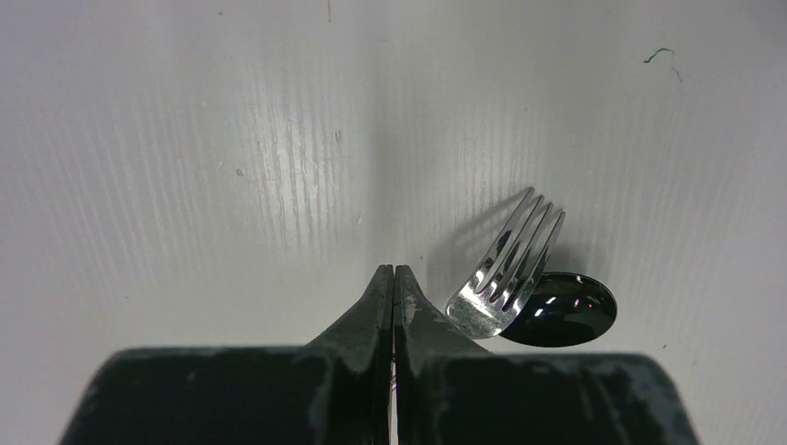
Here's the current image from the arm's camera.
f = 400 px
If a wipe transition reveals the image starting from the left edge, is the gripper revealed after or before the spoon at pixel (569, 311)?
before
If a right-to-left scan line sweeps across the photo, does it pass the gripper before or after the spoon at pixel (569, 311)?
after
